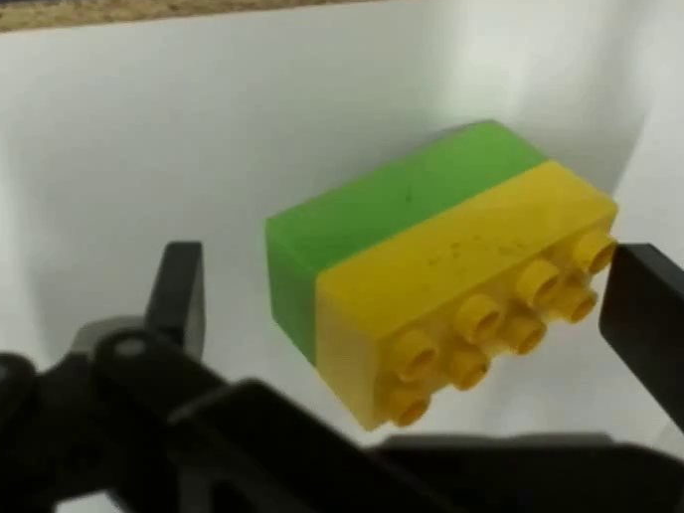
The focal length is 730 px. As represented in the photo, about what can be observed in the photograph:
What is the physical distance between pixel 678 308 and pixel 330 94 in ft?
0.270

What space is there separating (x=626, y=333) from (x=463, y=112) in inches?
2.39

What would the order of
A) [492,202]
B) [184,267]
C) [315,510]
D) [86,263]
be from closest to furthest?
[315,510] < [184,267] < [492,202] < [86,263]

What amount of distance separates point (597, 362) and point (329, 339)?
0.425 ft

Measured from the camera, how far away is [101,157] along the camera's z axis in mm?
163

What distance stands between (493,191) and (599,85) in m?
0.039

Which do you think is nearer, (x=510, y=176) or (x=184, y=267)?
(x=184, y=267)

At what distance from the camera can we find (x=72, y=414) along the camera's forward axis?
0.106 meters

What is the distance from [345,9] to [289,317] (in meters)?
0.070

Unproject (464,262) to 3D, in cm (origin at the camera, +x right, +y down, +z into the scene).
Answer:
(2.5, 0.1, 15.2)

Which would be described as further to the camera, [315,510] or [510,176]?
[510,176]

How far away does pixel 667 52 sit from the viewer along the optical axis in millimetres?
173

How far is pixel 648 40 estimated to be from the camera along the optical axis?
170 mm

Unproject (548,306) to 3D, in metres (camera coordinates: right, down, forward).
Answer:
(0.044, 0.011, 0.162)

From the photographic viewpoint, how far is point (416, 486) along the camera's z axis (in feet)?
0.251

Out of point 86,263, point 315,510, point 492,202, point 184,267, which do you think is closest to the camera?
point 315,510

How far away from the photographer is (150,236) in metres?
0.181

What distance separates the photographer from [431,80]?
166 mm

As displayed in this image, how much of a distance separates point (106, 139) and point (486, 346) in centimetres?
9.5

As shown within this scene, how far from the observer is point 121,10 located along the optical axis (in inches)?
5.73

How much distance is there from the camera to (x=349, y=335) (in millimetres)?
148

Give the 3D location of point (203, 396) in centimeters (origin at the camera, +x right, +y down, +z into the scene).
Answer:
(-1.8, 1.8, 9.5)

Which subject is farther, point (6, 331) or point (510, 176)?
point (6, 331)
